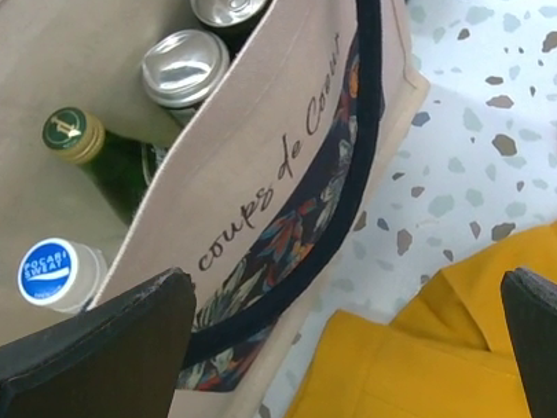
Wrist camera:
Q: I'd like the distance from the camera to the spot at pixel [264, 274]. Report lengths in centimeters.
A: 30.0 centimeters from the camera.
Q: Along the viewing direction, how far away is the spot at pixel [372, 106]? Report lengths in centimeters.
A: I'd estimate 27.7 centimeters.
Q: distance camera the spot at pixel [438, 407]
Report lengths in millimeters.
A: 319 millimeters or so.
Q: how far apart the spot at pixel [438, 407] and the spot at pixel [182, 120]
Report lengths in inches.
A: Roughly 9.4 inches.
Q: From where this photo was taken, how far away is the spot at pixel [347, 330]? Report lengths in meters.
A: 0.359 meters, roughly.
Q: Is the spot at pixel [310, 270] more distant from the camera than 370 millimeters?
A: no
